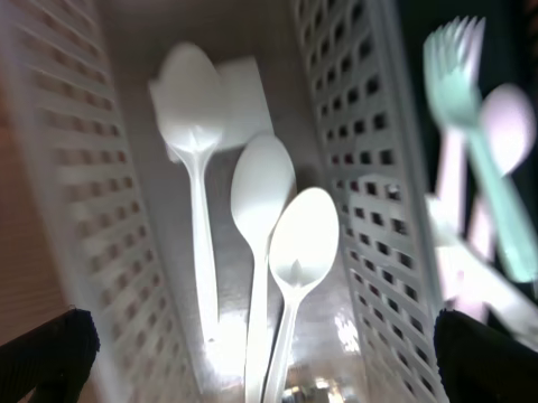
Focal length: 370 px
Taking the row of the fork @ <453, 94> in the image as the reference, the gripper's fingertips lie below it.
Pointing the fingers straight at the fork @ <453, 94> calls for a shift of 10.7 cm right and 3.8 cm up.
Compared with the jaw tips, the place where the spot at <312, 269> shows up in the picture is higher.
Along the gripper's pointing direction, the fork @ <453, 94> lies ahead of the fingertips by 13.6 cm.
